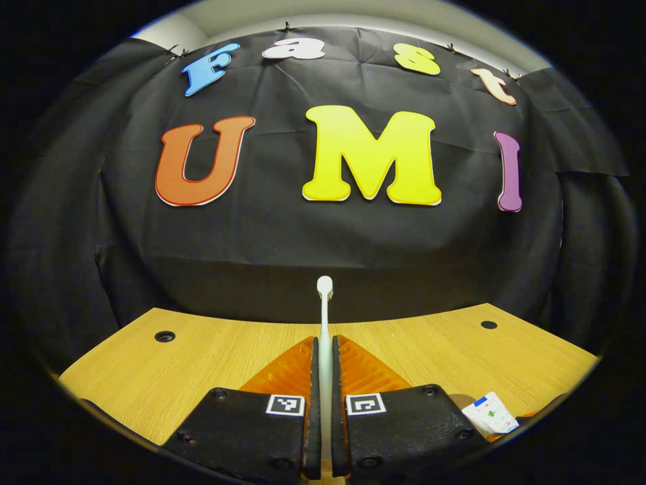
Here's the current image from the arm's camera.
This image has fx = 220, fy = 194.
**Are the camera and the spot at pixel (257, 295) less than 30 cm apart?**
No.

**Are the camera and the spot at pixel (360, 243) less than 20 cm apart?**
No.

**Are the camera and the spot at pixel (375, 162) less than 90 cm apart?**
Yes.

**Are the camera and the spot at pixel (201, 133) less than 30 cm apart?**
No.

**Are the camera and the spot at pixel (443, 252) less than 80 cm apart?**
Yes.

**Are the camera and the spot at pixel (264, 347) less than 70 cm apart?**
Yes.

